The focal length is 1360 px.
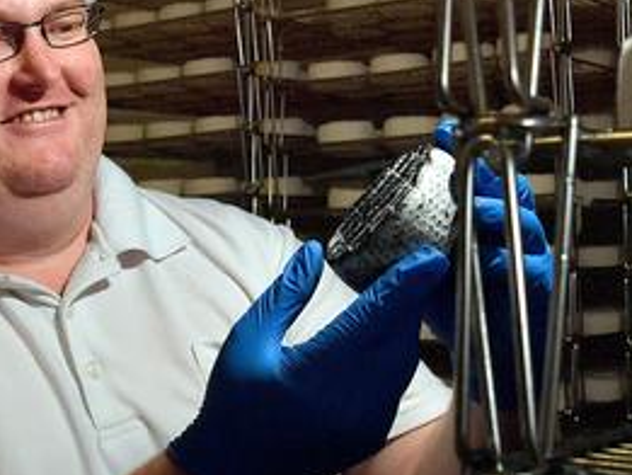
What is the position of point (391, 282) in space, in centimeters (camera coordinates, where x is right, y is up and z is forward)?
(7, -4, 126)

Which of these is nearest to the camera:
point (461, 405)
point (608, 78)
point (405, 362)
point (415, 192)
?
point (461, 405)

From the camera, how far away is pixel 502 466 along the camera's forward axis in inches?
30.7

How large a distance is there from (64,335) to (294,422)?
1.87 ft

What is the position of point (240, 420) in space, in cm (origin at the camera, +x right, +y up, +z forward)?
(-7, -17, 128)

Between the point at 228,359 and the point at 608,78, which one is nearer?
the point at 228,359

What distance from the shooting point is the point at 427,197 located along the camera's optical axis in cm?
152

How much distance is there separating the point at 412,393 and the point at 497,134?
3.63ft

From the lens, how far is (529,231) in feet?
4.01

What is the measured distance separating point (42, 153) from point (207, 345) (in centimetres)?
33

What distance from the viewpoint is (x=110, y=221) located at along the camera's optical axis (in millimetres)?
1881

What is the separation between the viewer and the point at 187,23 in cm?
414

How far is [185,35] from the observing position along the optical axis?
430 cm

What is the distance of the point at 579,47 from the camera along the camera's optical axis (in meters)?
3.98

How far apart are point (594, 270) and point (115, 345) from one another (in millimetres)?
2111

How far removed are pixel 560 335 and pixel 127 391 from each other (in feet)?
3.46

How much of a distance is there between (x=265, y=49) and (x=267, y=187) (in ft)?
1.44

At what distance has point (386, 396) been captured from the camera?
1293 mm

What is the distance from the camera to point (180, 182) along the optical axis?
4214 mm

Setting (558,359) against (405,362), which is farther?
(405,362)

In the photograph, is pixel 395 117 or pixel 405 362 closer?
pixel 405 362

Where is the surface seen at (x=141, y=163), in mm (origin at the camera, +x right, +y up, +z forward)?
(-624, 264, 4829)

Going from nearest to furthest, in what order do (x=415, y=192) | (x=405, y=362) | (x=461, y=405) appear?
(x=461, y=405) < (x=405, y=362) < (x=415, y=192)
